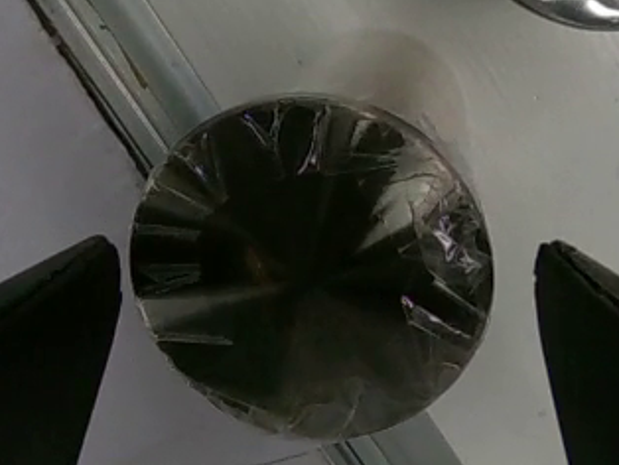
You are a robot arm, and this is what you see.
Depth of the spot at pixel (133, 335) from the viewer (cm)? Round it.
33
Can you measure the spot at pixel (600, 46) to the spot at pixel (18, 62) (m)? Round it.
0.22
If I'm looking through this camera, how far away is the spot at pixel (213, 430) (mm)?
340
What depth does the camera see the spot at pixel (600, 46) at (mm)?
260
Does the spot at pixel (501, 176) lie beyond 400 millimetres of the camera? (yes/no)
no
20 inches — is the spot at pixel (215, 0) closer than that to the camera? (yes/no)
yes
